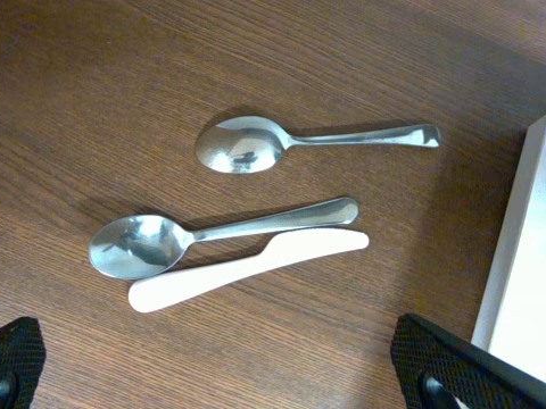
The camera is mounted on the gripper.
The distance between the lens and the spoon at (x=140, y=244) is two hundred forty-one millimetres.
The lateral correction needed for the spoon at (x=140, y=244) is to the left.
